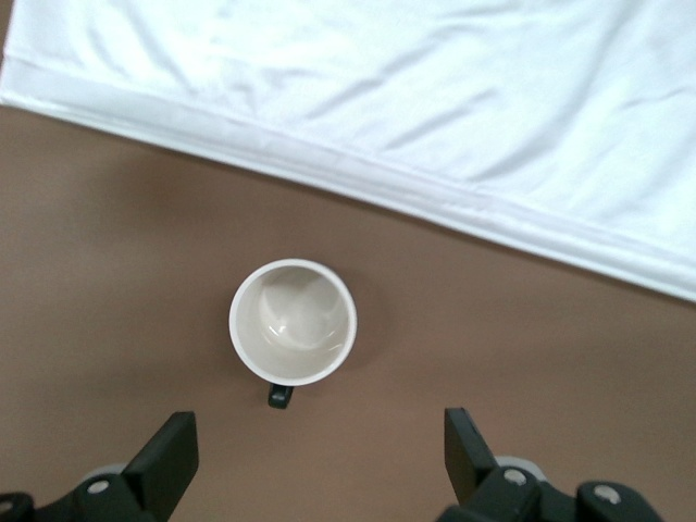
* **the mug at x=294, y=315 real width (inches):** 4.0
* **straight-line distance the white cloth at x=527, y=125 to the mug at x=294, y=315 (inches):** 11.0
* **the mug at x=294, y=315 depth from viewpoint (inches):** 15.3
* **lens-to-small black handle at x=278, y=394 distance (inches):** 14.2
